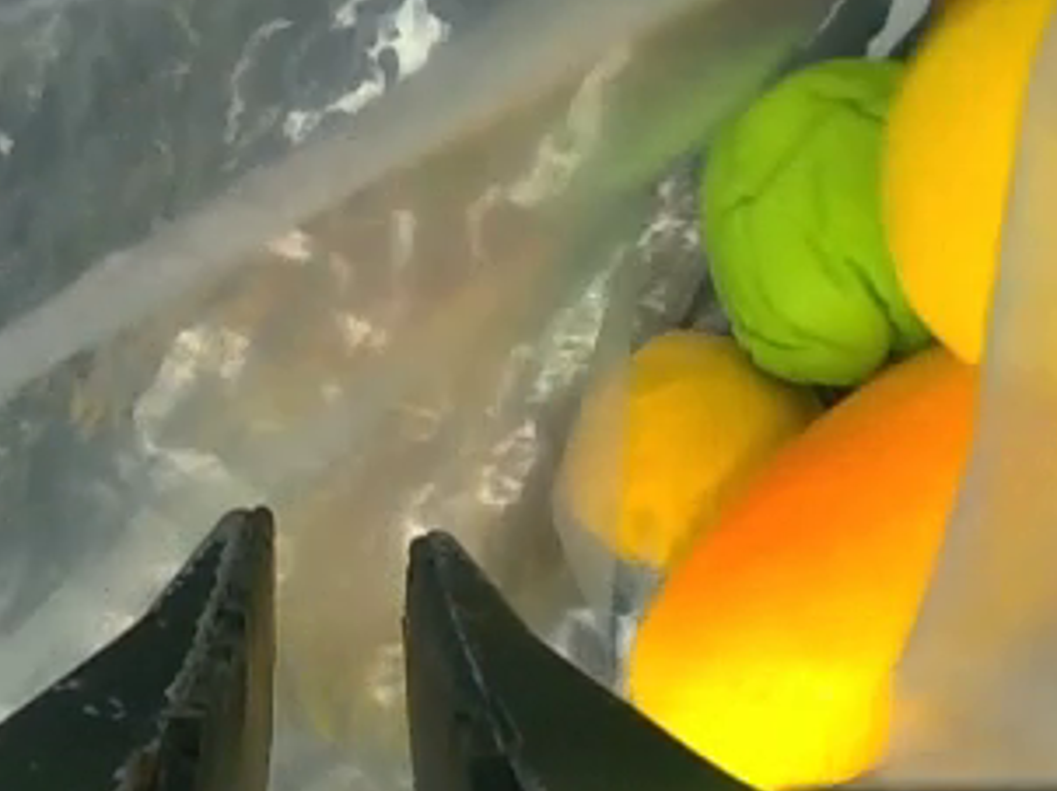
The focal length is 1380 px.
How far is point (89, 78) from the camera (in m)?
0.436
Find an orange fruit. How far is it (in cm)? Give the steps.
Location: (768, 645)
Opposite edges: (707, 529), (926, 591)
Size in the image = sqrt((926 - 707)^2 + (591 - 529)^2) = 228 px
Physical size: about 4.5 cm
Depth = focal length * physical size / size in the image = 1380 * 4.5 / 228 = 27.2 cm
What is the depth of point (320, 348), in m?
0.404
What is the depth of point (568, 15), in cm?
36.1
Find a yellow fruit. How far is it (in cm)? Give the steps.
Location: (953, 117)
Opposite edges: (891, 119), (1013, 148)
Size in the image = sqrt((1013 - 891)^2 + (148 - 119)^2) = 125 px
Physical size: about 2.1 cm
Depth = focal length * physical size / size in the image = 1380 * 2.1 / 125 = 23.2 cm
